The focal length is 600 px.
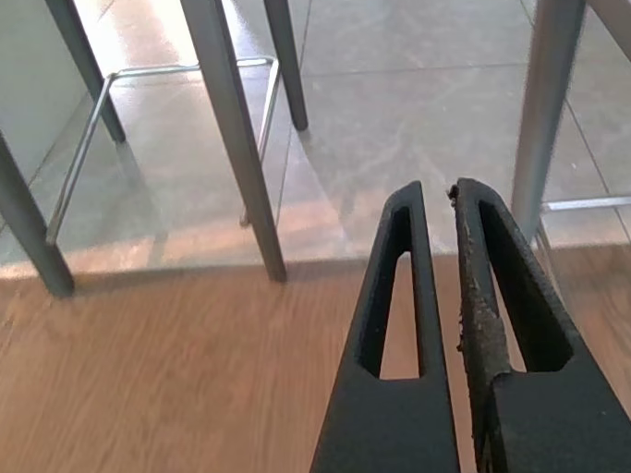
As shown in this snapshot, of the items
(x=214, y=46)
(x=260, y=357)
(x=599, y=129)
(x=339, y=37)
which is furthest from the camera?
(x=339, y=37)

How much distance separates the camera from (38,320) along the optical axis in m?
0.971

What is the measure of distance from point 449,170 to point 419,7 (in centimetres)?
69.3

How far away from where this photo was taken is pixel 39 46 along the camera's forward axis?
49.67 inches

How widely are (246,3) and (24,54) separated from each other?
68.3 centimetres

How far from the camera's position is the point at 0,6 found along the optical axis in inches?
45.04

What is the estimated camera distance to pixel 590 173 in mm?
1027

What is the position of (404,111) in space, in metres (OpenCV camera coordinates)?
(0.187, -0.264, 1.240)

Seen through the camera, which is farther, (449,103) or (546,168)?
(449,103)

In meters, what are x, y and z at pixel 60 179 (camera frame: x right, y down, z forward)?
(-0.486, -0.110, 1.220)

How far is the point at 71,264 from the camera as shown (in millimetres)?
1047

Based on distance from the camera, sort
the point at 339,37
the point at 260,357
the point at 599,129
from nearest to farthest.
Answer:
the point at 260,357 → the point at 599,129 → the point at 339,37

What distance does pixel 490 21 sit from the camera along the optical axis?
4.845ft

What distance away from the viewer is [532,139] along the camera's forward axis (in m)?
0.659

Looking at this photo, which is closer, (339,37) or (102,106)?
(102,106)

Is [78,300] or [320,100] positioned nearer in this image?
[78,300]

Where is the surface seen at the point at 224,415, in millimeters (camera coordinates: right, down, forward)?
(-116, 234, 810)

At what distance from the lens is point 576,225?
0.947 meters

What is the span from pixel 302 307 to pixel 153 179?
445 millimetres

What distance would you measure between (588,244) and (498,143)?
11.72 inches

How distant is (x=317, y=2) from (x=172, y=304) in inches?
41.53

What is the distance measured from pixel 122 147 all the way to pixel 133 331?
18.96 inches

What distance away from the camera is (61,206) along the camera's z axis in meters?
0.965
